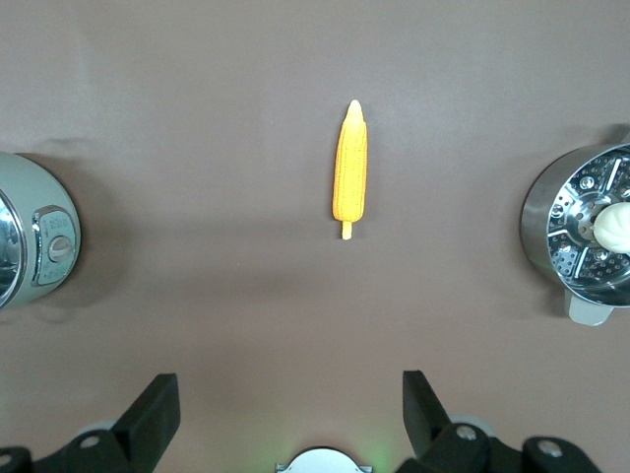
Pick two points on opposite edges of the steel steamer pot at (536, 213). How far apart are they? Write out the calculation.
Actual size ~ 26.5 cm
Edge pixels: (574, 150), (574, 320)
Size in the image = 320 - 150 = 170 px
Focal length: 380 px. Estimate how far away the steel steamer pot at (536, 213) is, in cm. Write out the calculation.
Distance from the camera = focal length * actual size / size in the image = 380 * 26.5 / 170 = 59.2 cm
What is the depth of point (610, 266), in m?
0.625
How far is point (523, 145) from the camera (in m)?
0.592
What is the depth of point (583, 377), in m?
0.668
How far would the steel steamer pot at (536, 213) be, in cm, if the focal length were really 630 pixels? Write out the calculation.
Distance from the camera = focal length * actual size / size in the image = 630 * 26.5 / 170 = 98.2 cm
